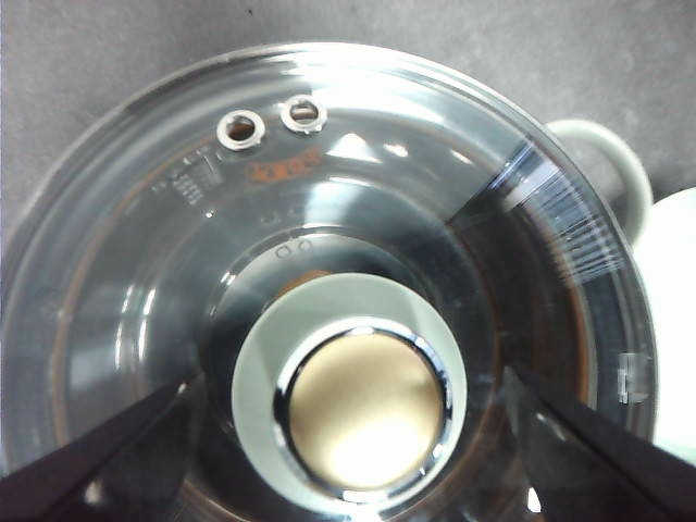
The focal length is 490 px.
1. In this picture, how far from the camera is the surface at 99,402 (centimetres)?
20.6
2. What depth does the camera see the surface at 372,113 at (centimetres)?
19.4
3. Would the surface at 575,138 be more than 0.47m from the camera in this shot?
No
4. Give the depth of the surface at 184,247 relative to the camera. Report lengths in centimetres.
23.7
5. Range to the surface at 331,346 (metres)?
0.124
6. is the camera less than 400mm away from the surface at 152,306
Yes
